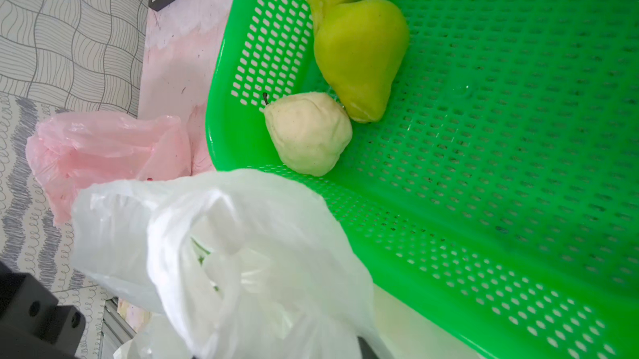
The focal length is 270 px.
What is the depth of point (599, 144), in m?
0.167
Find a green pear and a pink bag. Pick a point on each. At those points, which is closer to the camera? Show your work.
Green pear: at (362, 37), depth ≈ 20.0 cm
Pink bag: at (96, 147), depth ≈ 34.6 cm
Comparison: 20.0 < 34.6
Answer: green pear
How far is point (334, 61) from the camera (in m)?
0.215
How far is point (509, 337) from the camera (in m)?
0.121
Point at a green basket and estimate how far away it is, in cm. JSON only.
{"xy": [496, 197], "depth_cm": 19.7}
